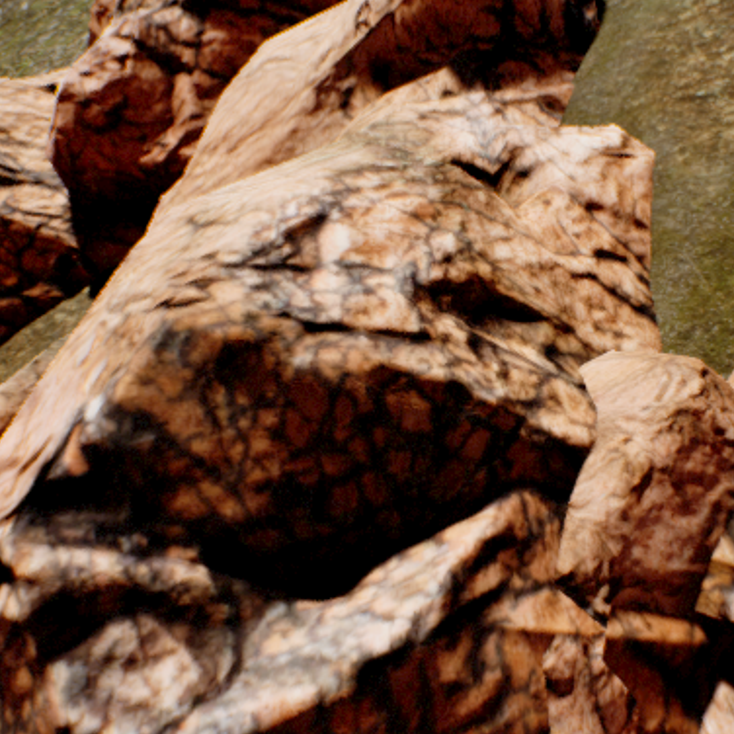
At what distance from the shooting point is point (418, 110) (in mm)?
14786

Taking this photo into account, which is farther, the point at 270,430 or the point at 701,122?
the point at 701,122

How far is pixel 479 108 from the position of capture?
1460 cm

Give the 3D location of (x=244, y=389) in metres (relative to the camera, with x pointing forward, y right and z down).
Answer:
(7.89, -1.42, 0.26)

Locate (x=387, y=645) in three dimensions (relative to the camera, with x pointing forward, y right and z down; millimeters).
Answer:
(6778, 266, 2937)

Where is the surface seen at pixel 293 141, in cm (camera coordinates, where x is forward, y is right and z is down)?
(1807, -198, -648)

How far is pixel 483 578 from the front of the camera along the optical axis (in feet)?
23.0

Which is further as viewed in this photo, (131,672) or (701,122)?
(701,122)

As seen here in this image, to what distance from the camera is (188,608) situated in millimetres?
7435

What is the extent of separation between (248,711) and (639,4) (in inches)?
694

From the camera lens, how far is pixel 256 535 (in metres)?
7.88

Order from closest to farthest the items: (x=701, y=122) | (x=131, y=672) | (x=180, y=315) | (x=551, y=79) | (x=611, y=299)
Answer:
(x=131, y=672) < (x=180, y=315) < (x=611, y=299) < (x=701, y=122) < (x=551, y=79)

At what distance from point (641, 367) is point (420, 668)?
191 inches

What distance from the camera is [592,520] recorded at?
7.44m

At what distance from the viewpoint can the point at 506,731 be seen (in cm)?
673

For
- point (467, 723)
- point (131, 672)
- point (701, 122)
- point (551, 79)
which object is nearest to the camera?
point (467, 723)

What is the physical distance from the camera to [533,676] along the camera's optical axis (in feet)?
22.6

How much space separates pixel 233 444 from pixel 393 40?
1302 centimetres

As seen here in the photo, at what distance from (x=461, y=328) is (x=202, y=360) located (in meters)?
3.33

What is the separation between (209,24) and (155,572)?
21.7m

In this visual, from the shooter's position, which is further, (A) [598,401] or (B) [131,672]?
(A) [598,401]

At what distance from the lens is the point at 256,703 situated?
261 inches

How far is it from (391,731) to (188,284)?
5.76 meters
